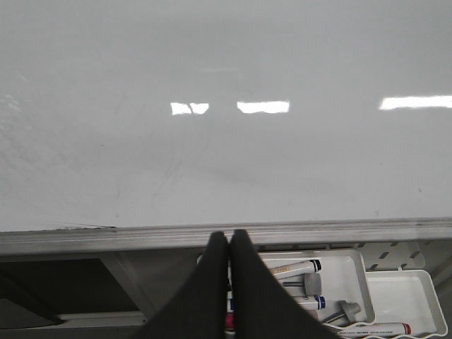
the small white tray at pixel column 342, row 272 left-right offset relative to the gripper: Right by 14.1 cm.
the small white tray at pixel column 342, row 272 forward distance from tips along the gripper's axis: 24.6 cm.
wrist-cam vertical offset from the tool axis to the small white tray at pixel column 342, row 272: Down by 20.1 cm.
